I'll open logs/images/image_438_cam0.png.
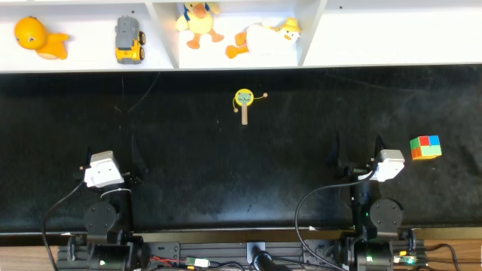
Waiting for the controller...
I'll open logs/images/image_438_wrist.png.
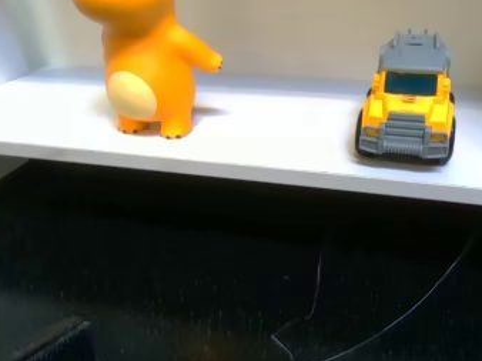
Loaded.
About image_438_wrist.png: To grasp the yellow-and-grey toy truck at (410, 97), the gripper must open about 2.0 inches.
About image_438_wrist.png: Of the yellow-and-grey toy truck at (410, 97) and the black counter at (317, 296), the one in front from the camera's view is the yellow-and-grey toy truck.
